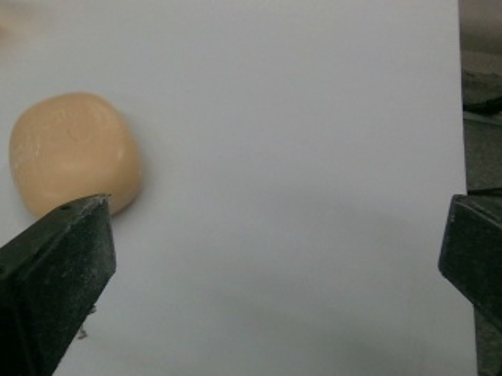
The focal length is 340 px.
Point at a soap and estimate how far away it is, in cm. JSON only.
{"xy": [74, 155], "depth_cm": 15.1}
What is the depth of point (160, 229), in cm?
15.3
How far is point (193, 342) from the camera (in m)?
0.121
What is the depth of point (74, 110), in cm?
17.2
